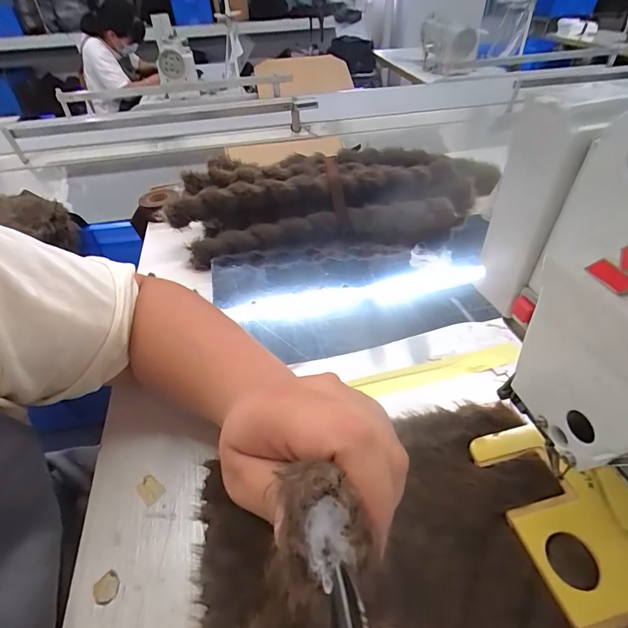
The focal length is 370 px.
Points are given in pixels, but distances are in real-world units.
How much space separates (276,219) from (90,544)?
452 millimetres

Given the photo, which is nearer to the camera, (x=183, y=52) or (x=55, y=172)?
(x=55, y=172)

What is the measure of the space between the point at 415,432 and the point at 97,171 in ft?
3.743

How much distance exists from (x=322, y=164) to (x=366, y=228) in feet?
0.411

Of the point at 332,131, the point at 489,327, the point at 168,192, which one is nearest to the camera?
the point at 489,327

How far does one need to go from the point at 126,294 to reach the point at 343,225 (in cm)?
34.1

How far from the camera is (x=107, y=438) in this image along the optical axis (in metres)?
0.362

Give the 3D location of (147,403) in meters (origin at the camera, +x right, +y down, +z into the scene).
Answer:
(-0.169, 0.090, 0.375)

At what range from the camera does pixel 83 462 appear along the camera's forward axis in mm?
441

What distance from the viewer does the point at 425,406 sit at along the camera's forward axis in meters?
0.330

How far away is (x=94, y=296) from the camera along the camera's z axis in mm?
307

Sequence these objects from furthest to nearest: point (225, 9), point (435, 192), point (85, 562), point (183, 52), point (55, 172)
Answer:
1. point (183, 52)
2. point (225, 9)
3. point (55, 172)
4. point (435, 192)
5. point (85, 562)

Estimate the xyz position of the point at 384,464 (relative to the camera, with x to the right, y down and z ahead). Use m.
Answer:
(0.026, 0.056, 0.136)

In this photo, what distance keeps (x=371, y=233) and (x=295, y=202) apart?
0.126 meters

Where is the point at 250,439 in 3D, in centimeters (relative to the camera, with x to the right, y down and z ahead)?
(-2.9, 5.7, 16.9)

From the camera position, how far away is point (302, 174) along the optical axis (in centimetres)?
57.1

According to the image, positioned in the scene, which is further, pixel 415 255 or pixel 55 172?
pixel 55 172

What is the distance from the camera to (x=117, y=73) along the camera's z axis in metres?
1.876

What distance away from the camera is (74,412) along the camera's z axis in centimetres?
63.4

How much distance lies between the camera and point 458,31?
1.870m

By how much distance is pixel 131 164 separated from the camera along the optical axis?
109.2cm

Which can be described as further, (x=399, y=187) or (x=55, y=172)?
(x=55, y=172)
